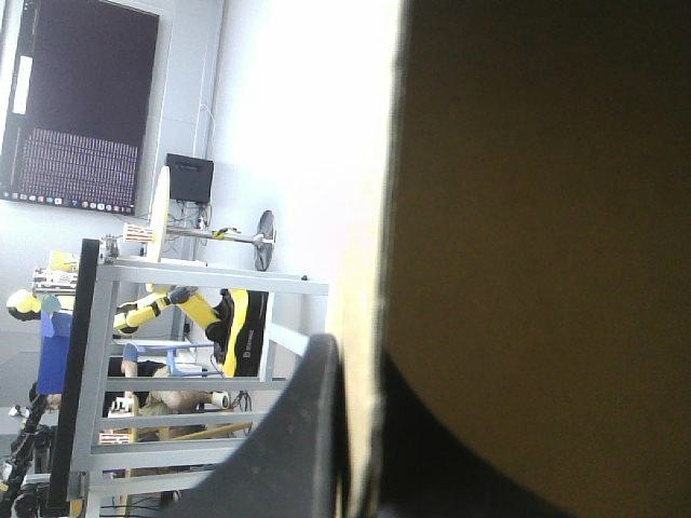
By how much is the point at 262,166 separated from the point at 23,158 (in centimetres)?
230.2

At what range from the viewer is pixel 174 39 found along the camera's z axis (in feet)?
17.424

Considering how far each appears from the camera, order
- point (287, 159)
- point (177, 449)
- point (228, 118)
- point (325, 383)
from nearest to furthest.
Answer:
point (325, 383) → point (177, 449) → point (287, 159) → point (228, 118)

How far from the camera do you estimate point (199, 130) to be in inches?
213.36

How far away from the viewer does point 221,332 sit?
4.255 m

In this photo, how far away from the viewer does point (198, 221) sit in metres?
5.275

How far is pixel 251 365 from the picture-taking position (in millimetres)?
3805

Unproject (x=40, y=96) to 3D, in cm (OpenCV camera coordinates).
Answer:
(-271.1, -122.9, 486.6)

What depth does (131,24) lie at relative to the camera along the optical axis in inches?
202.55

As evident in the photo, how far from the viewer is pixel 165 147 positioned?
17.402 feet

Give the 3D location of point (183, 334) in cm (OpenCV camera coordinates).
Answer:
(-153.4, 98.6, 519.6)

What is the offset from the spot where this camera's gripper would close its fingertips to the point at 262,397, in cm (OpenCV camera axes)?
(-53.7, 110.0, 354.2)

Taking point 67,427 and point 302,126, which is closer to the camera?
point 67,427

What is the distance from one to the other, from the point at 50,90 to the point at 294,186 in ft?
9.276

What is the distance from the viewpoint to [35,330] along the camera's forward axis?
4.738m

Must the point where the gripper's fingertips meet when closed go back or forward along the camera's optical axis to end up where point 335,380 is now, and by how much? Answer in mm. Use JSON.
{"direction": "back", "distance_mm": 25}

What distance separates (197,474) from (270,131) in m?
2.747

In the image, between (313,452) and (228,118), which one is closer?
(313,452)

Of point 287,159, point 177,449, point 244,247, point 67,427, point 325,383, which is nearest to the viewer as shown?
point 325,383

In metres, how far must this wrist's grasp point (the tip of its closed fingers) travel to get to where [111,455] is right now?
1.946

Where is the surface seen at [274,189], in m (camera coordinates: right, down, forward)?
(-0.493, -0.321, 3.955)

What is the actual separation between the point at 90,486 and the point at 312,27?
296.8 cm

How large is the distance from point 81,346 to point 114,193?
390.1 cm

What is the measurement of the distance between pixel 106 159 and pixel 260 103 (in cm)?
169.5

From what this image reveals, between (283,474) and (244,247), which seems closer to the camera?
(283,474)

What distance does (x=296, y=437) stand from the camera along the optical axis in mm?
77

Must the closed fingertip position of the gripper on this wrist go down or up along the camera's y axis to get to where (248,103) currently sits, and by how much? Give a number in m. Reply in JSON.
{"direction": "up", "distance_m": 1.207}
